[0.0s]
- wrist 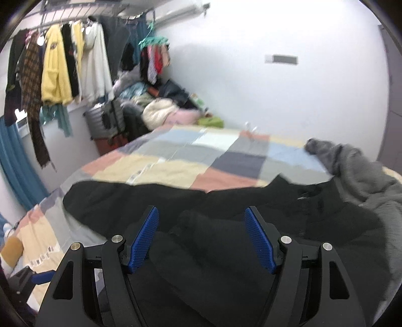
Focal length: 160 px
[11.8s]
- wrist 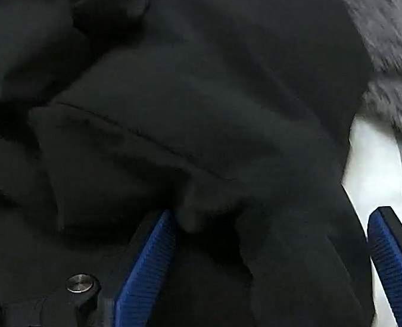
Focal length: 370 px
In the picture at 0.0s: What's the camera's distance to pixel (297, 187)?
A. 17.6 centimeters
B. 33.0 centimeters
B.
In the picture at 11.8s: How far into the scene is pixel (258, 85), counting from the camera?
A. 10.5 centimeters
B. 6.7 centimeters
A.
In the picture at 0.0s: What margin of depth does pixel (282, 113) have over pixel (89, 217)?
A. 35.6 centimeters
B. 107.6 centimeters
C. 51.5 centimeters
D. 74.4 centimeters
B.
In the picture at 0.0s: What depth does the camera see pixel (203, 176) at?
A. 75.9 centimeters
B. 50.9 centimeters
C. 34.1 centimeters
B.
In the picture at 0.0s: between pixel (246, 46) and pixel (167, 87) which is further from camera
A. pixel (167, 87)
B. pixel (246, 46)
A.
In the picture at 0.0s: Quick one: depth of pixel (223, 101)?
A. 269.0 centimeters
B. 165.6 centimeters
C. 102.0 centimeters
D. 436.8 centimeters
B.
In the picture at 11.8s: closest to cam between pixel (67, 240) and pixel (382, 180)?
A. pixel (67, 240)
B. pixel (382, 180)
A.
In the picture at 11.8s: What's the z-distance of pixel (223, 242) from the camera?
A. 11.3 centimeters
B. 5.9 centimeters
A.
